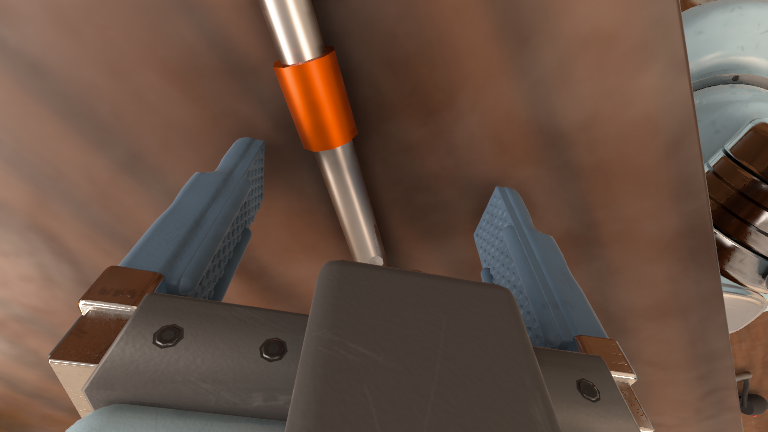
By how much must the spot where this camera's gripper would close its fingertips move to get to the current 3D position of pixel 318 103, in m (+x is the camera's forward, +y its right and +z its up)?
(-0.035, -0.019, 0.027)

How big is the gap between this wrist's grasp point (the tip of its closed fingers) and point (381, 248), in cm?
2.9

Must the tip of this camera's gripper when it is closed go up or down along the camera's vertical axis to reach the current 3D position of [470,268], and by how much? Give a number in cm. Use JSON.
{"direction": "down", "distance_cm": 3.8}

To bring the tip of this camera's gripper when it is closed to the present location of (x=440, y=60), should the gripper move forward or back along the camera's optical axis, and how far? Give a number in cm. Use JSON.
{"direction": "back", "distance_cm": 2.6}

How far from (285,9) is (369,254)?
0.101 metres

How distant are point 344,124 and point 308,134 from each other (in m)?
0.013

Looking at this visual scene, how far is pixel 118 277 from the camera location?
0.080 metres

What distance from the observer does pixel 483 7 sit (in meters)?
0.122

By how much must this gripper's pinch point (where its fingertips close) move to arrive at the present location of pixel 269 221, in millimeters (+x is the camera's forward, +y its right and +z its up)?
(19, -52, -13)

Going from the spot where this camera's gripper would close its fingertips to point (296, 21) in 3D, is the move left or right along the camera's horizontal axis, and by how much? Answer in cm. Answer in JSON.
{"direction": "left", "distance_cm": 2.4}

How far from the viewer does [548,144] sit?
0.152 m

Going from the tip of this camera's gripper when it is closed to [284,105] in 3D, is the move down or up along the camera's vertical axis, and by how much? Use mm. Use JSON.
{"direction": "up", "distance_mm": 32}

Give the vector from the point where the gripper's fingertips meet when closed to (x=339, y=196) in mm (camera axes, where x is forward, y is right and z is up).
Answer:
(-9, -15, -2)

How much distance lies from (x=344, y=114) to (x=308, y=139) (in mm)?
16

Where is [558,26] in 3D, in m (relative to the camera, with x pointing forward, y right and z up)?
(0.125, 0.059, 0.064)

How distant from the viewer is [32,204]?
0.564ft

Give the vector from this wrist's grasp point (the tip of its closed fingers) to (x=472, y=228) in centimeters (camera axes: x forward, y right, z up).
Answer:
(2.1, 4.5, -1.6)

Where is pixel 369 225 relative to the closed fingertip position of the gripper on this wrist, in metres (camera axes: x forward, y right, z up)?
(0.003, -0.004, -0.014)

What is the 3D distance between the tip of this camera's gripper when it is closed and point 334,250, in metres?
0.047

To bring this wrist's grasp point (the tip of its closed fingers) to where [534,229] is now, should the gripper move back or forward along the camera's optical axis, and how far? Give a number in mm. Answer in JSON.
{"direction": "back", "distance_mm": 25}
